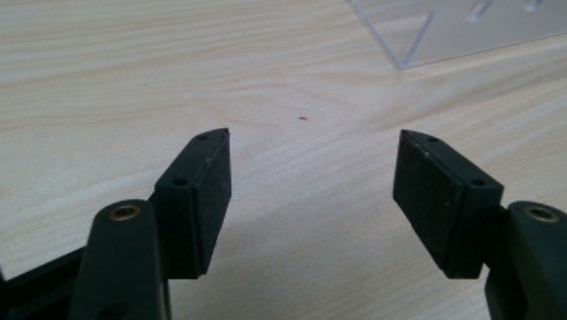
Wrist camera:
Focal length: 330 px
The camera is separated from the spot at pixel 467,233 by 7.5 cm.
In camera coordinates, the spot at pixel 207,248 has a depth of 8.0 cm.
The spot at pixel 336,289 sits 11.9 cm from the camera.
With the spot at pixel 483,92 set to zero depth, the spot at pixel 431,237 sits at -9.2 cm.
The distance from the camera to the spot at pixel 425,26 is 15.4 cm.
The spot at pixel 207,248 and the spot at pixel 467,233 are 6.2 cm apart.
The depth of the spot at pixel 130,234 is 6.3 cm.
